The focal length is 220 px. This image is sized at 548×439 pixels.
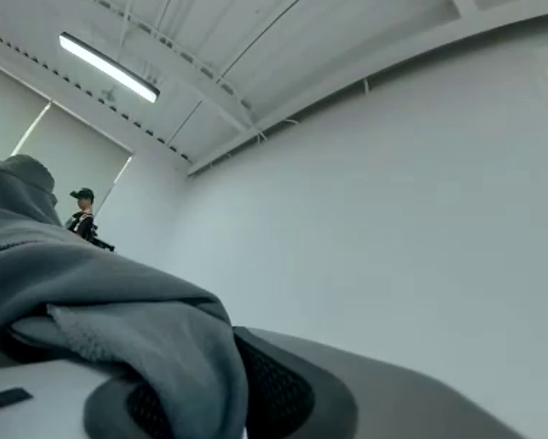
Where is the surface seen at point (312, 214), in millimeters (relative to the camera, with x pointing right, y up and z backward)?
(215, 28, -1234)

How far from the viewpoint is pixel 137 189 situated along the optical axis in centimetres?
293.6

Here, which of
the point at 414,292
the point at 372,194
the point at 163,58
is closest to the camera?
the point at 414,292

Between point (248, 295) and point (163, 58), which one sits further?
point (163, 58)

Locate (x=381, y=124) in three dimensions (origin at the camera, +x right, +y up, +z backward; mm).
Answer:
(629, 536, -1179)

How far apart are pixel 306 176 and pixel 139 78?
176.0 centimetres

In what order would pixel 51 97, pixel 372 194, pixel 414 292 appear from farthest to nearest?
pixel 51 97 → pixel 372 194 → pixel 414 292

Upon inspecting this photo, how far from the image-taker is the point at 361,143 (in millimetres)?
1227

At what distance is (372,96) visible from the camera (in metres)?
1.326

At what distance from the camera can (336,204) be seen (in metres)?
1.143

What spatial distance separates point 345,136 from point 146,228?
2941 mm

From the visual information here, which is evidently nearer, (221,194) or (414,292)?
(414,292)

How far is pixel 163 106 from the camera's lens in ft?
7.637

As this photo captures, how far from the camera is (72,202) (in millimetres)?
2367

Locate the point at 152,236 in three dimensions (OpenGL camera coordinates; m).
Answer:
(-1.841, -0.251, -2.965)

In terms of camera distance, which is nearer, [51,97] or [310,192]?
[310,192]

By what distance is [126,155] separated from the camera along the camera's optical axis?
9.482ft

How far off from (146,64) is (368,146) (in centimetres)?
225.0

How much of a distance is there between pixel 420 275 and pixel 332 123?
1.188 meters

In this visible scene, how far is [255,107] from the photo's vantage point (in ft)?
6.713

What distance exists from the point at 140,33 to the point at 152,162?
2072 mm

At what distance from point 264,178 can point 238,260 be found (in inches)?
28.52

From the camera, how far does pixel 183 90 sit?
79.78 inches
